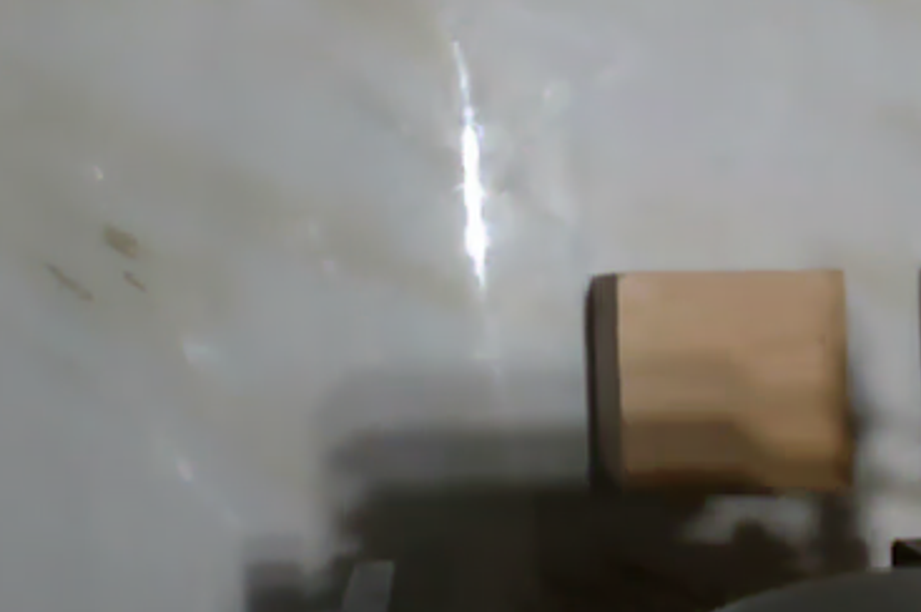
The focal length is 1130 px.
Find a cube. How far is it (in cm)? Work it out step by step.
Pixel: (721, 412)
Endpoints: (721, 272), (721, 485)
Apparent size = 485 - 272 = 213 px
Physical size ≈ 4.7 cm
Distance from the camera = focal length * physical size / apparent size = 1130 * 4.7 / 213 = 24.9 cm
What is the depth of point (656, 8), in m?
0.302
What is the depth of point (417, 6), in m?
0.302
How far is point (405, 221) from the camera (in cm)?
30.1
